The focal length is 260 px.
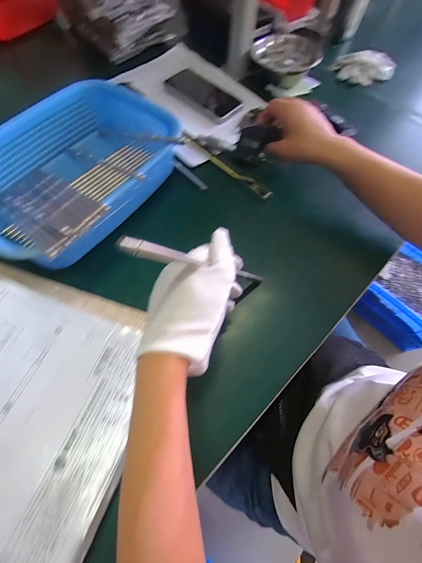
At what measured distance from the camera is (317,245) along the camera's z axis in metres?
0.437

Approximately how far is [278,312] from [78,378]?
0.386 metres

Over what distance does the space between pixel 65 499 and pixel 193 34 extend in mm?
809

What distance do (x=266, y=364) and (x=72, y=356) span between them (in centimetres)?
39.6

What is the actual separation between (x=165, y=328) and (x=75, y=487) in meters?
0.172

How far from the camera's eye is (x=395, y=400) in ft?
0.823

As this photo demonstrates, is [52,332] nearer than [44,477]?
No

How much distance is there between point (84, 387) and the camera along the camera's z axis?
0.873 ft

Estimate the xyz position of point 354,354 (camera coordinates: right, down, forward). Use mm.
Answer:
(209, 106, 382)

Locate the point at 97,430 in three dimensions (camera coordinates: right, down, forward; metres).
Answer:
(-0.108, 0.142, 0.249)

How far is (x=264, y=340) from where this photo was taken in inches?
21.97

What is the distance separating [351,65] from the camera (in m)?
0.536

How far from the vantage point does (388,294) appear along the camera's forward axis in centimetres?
93.5

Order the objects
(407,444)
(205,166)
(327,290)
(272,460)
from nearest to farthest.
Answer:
(407,444)
(272,460)
(205,166)
(327,290)

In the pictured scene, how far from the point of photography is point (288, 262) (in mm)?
481

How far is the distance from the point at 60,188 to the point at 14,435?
28.6 cm

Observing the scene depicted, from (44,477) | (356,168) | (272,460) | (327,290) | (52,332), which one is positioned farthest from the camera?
(327,290)

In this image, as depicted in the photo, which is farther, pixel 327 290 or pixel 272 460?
pixel 327 290

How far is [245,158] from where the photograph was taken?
1.399ft

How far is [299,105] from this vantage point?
348 mm

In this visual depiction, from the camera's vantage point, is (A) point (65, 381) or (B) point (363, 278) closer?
(A) point (65, 381)

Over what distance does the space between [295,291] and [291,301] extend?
2.5 cm

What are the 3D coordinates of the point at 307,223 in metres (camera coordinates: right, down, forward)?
(0.152, -0.091, 0.415)
